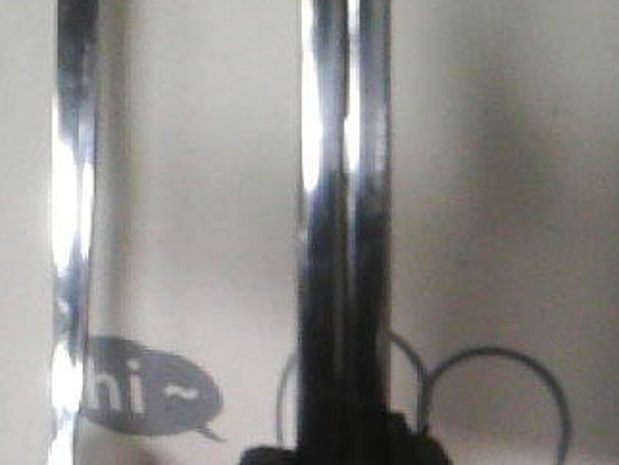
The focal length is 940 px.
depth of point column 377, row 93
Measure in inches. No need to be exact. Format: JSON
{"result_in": 5}
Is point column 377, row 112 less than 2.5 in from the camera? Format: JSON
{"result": false}
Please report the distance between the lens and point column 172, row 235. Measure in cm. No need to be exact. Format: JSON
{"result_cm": 15}
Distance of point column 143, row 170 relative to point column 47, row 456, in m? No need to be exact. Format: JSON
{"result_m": 0.05}
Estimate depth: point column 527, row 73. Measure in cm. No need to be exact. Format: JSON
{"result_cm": 13}
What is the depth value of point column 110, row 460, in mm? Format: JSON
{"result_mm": 170}
